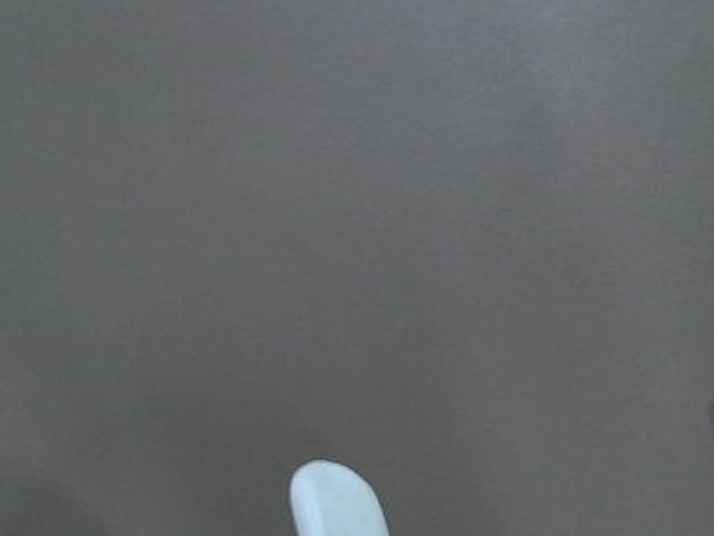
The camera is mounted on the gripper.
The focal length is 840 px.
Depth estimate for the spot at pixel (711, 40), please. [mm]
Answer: The spot at pixel (711, 40) appears at a camera distance of 273 mm.
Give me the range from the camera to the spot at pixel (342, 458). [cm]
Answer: The spot at pixel (342, 458) lies at roughly 26.9 cm from the camera.
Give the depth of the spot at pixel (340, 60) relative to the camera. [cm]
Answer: The distance from the camera to the spot at pixel (340, 60) is 28.8 cm.
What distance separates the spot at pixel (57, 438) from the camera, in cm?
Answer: Seen from the camera, the spot at pixel (57, 438) lies at a depth of 28.2 cm.
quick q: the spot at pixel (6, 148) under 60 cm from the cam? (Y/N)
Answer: Y
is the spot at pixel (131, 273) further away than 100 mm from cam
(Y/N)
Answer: Y
